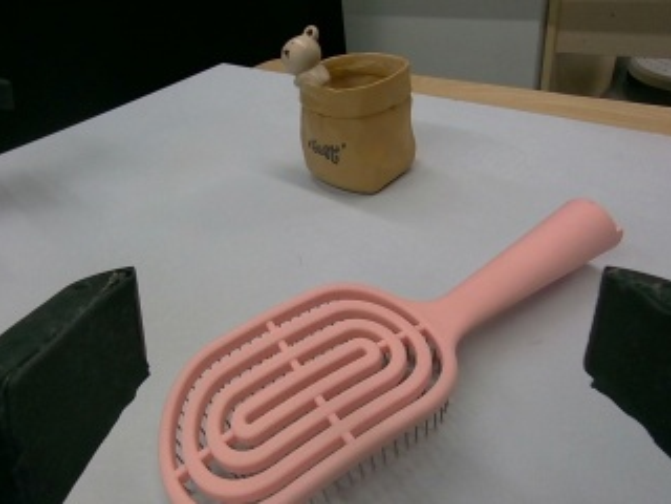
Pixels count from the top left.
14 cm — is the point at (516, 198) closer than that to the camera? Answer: No
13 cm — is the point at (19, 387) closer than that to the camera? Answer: Yes
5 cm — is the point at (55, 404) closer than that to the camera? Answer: No
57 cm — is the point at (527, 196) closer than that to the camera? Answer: Yes
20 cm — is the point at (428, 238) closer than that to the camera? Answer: No
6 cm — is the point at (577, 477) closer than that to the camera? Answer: No
